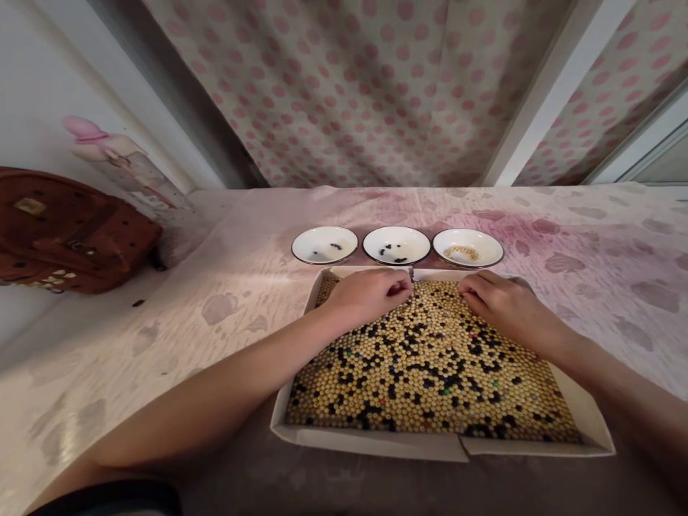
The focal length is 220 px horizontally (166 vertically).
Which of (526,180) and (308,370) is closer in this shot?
(308,370)

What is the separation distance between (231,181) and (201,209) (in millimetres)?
252

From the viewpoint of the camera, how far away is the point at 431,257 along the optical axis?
36.8 cm

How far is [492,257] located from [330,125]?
0.558 metres

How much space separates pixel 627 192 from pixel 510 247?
1.373 feet

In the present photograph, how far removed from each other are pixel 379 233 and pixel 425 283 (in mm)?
153

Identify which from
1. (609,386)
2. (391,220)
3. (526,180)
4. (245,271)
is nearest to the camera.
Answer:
(609,386)

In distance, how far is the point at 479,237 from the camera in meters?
0.350

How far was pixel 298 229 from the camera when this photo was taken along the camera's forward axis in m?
0.482

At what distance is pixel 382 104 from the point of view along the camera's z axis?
51.7 centimetres

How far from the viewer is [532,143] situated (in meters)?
0.435

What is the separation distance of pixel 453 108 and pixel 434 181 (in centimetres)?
26.0

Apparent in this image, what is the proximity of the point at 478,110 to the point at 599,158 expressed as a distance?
1.339 feet

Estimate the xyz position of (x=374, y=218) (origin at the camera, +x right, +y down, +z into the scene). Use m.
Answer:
(0.069, -0.113, 0.480)

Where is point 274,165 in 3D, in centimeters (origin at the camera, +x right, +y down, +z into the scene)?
(-20.7, -37.6, 70.9)

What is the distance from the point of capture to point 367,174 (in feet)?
2.220

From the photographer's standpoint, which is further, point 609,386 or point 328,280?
point 328,280

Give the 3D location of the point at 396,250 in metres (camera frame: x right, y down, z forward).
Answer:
(0.097, -0.017, 0.394)

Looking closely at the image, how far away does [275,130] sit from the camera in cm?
58.9

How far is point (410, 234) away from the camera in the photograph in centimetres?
40.4

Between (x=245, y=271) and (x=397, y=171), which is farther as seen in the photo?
(x=397, y=171)

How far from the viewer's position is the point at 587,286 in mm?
307

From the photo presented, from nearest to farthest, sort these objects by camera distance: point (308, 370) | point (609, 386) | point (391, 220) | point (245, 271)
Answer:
point (609, 386) → point (308, 370) → point (245, 271) → point (391, 220)
